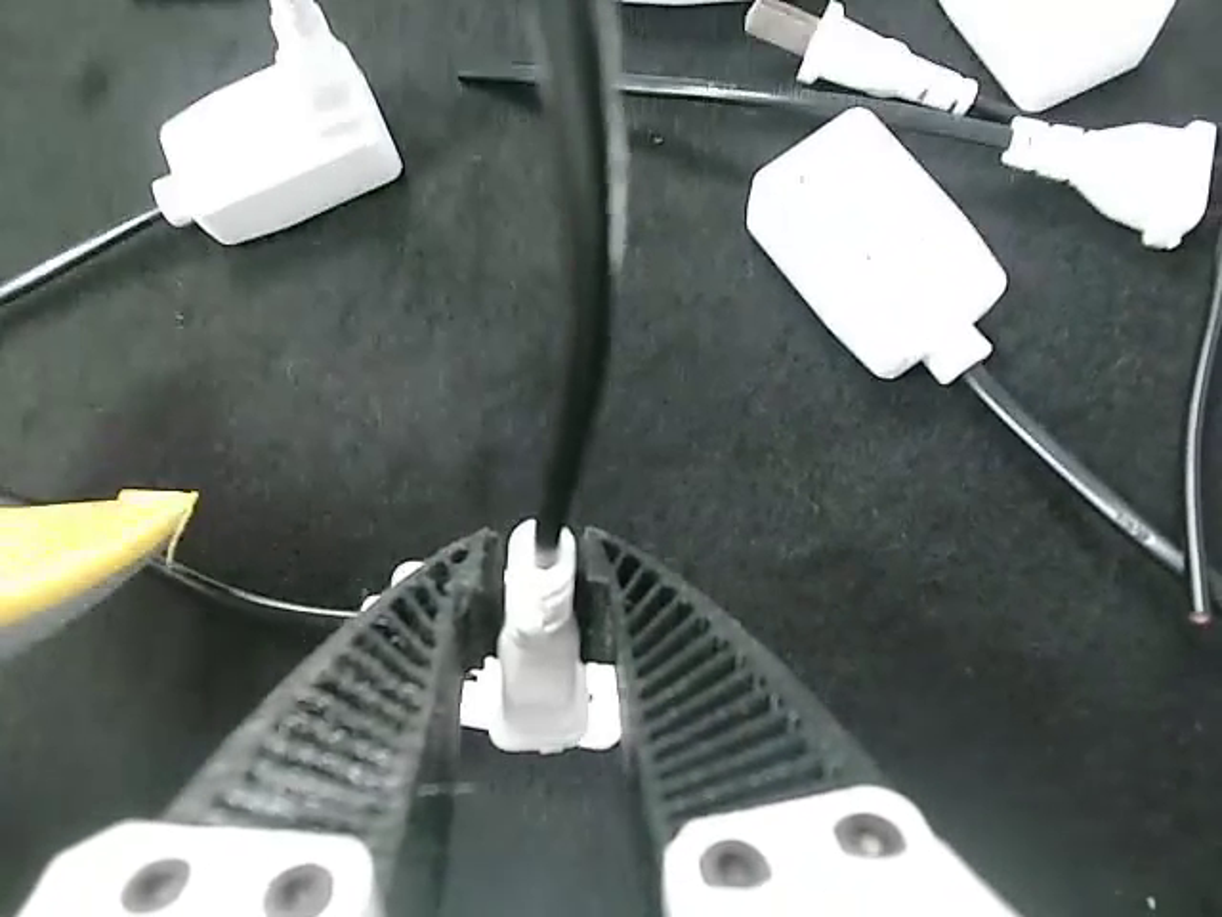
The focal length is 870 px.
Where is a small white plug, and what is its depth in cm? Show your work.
Pixel: (541, 717)
Edges: (500, 634), (578, 641)
Size in the image = sqrt((578 - 500)^2 + (641 - 634)^2) = 78 px
Physical size ≈ 1.1 cm
Distance = focal length * physical size / size in the image = 870 * 1.1 / 78 = 12.3 cm
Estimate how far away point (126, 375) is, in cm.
22.0
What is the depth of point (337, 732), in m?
0.090
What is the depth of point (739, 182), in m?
0.203
